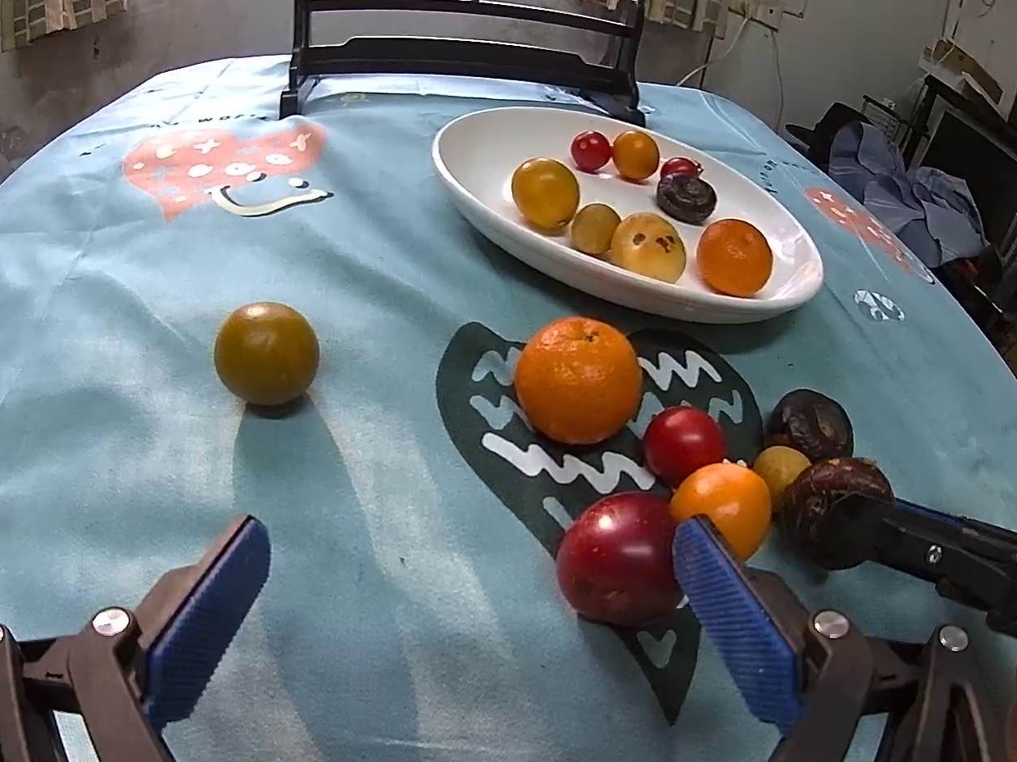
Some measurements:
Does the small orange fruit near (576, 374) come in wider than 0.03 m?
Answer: Yep.
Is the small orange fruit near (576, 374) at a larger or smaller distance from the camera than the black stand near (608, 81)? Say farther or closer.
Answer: Closer.
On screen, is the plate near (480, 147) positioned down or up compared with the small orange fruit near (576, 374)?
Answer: Up.
